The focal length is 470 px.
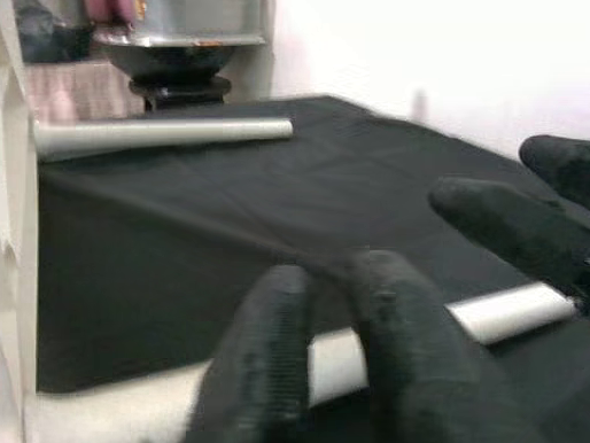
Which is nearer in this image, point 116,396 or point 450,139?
point 116,396

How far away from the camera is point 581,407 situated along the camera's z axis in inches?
10.56

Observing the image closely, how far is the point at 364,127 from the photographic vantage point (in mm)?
812

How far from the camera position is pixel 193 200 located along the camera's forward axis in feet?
1.643

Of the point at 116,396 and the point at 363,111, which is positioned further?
the point at 363,111

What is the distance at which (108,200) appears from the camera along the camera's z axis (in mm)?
487

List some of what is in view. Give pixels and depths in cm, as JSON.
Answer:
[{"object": "leg", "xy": [504, 311], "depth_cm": 31.4}]

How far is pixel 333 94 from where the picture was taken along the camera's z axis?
1.029 meters

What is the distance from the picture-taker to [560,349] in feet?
1.013

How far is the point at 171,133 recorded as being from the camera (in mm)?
649

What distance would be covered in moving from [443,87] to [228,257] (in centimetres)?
58.5

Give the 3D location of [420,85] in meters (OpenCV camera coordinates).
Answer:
(0.229, -0.247, 0.850)

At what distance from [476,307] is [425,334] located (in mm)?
271

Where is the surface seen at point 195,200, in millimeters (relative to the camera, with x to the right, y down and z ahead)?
(-106, -22, 501)

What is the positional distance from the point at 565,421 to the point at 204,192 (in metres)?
0.393

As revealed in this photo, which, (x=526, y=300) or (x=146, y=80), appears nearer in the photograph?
(x=526, y=300)

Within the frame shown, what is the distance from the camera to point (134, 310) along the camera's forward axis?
325 mm
